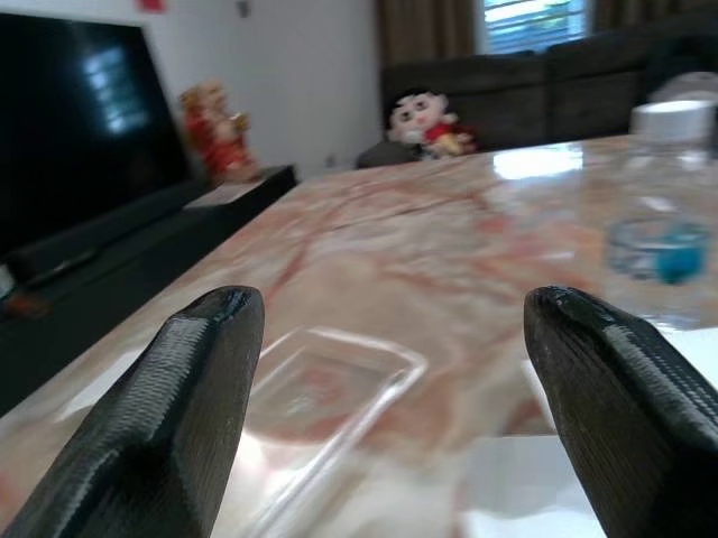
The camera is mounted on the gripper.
[request] Say the depth of the spot at pixel [336, 219].
A) 1233 mm
B) 2446 mm
C) 621 mm
D) 313 mm
[reply] C
[request] If you measured from the camera, how much farther would the spot at pixel [463, 263] be than the spot at pixel [497, 413]?
A) 174 mm
B) 294 mm
[reply] A
[request] The spot at pixel [260, 334] is how far from the camera?
A) 104 mm
B) 177 mm
C) 514 mm
D) 302 mm
[reply] A
[request] Please determine how far apart the spot at pixel [698, 304] and the spot at pixel [497, 413] are.
A) 57 mm
B) 121 mm
C) 27 mm
D) 13 mm
[reply] B
[request] Can you estimate how far the spot at pixel [463, 263] is from the spot at pixel [336, 219]?
A) 251 mm
B) 115 mm
[reply] A
[request] The spot at pixel [698, 144] — depth?
A) 878 mm
B) 436 mm
C) 217 mm
[reply] C
[request] Distance of the spot at pixel [698, 304] from the lens?
A) 60 mm
B) 474 mm
C) 120 mm
D) 238 mm
[reply] D
